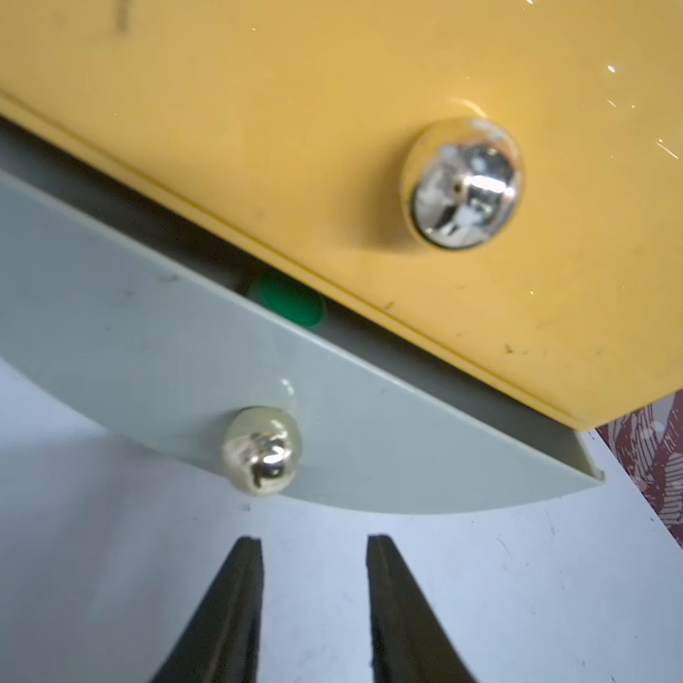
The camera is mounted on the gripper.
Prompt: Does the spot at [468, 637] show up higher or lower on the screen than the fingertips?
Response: Lower

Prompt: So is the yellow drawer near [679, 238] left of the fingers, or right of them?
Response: Right

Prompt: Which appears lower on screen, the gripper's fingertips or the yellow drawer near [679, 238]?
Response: The gripper's fingertips

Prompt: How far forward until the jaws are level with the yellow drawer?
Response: 1.3 centimetres

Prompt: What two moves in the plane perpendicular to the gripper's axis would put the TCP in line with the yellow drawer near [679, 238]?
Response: 7.1 centimetres to the right / 7.0 centimetres up

